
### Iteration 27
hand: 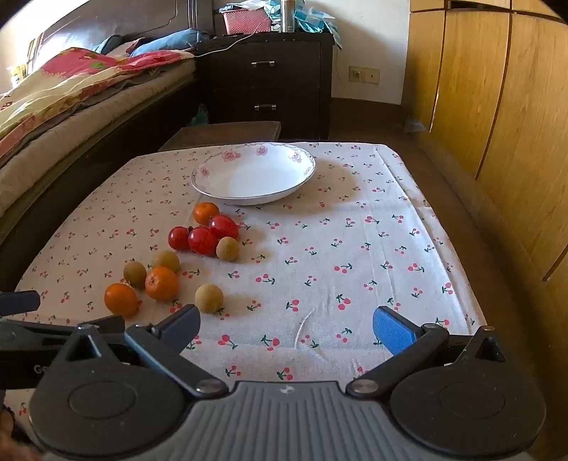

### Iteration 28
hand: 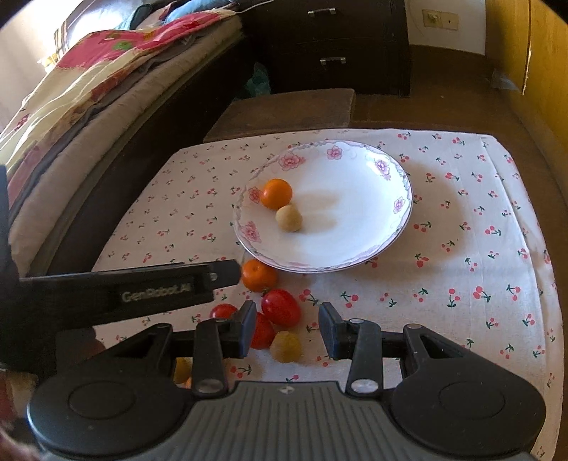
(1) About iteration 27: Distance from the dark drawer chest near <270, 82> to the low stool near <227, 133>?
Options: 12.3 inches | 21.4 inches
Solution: 21.4 inches
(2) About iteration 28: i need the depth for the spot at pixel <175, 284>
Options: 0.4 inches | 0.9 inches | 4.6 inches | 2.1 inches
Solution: 4.6 inches
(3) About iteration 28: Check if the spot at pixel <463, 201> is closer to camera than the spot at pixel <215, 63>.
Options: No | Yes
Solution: Yes
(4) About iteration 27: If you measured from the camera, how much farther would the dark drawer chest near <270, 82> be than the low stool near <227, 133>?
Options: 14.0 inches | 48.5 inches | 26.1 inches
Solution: 14.0 inches
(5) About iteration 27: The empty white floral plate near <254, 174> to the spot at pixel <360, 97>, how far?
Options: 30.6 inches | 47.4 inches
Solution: 47.4 inches
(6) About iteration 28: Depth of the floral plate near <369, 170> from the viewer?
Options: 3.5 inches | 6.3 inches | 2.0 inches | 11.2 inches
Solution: 11.2 inches
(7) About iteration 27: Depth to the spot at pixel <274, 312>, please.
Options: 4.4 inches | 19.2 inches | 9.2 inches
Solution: 9.2 inches
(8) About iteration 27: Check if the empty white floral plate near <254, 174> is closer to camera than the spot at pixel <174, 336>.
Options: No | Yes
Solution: No
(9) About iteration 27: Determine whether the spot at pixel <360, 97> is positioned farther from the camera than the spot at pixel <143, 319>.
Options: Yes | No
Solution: Yes
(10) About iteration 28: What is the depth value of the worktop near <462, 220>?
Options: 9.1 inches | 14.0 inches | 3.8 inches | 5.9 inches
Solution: 9.1 inches
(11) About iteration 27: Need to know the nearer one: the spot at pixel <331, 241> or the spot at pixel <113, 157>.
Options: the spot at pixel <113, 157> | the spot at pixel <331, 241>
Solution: the spot at pixel <331, 241>
